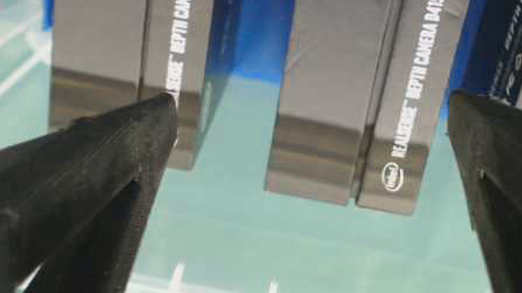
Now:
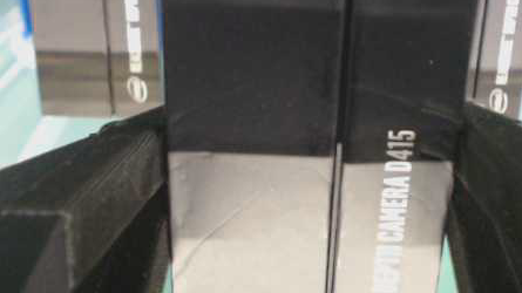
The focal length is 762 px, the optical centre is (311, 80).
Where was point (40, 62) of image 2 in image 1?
[55, 81]
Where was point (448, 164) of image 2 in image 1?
moved
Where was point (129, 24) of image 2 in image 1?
[172, 55]
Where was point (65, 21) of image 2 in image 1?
[94, 39]
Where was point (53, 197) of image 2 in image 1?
on the gripper
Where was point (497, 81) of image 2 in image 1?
out of view
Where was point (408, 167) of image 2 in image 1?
moved
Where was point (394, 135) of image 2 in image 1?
moved
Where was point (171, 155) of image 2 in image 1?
moved
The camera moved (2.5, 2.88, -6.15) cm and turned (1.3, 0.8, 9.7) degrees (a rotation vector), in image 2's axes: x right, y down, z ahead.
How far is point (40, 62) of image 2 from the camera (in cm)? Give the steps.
In image 1: (55, 81)
Lens distortion: small
Corrected for the turn = (55, 81) rotated by (-1.3, -0.8, -9.7) degrees = (48, 143)
Parallax in y = 143 - 62 = 81 px
Pixels from centre = 143 - 80 = 63 px
Depth = (focal length × move down - pixels from centre × move ahead) / parallax = (762 × 2.88 - 63 × (-6.15)) / 81 = (2194.56 - (-387.45)) / 81 = 2582.01 / 81 = 31.9 cm
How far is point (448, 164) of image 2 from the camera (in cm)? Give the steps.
In image 1: it moved, so can't triangulate
Depth by eye ≈ 13.0 cm
